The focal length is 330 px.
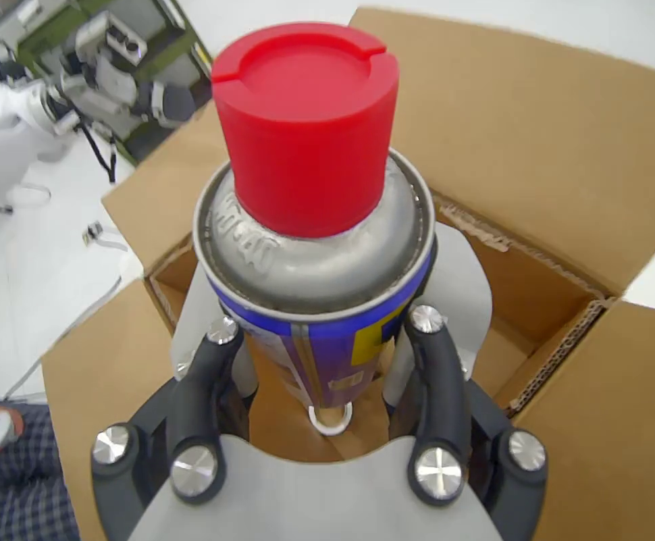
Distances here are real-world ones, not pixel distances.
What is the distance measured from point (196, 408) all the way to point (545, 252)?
0.697 feet

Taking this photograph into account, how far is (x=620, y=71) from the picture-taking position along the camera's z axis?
163mm

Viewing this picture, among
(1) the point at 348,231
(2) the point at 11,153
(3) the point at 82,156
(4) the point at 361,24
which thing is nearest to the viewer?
(1) the point at 348,231

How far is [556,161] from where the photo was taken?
18.9 centimetres

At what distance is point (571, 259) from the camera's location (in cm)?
18.7

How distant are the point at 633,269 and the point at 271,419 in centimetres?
27.6

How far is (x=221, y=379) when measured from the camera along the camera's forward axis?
0.082 meters

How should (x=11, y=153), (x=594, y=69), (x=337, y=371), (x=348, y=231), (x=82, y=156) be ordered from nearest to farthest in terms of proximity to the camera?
(x=348, y=231), (x=337, y=371), (x=594, y=69), (x=11, y=153), (x=82, y=156)

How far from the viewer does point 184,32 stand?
126.0cm

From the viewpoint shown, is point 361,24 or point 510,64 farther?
point 361,24

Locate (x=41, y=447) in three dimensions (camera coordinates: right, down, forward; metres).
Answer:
(-0.523, 0.325, 0.572)

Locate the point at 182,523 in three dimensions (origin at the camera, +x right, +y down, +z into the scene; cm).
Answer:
(-2.4, 4.2, 5.4)

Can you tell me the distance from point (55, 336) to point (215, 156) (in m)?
1.573

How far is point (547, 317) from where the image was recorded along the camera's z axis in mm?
252

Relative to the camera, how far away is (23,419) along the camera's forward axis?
1.977ft

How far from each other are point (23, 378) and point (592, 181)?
1958mm

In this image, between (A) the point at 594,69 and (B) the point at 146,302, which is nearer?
(A) the point at 594,69

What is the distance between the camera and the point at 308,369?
0.100 meters

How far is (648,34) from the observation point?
1.099 metres

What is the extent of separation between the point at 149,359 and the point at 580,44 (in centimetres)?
181.8

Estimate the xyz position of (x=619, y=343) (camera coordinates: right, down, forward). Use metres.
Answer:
(0.151, 0.039, 0.159)

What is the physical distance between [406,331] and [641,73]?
0.699ft

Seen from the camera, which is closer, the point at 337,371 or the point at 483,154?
the point at 337,371
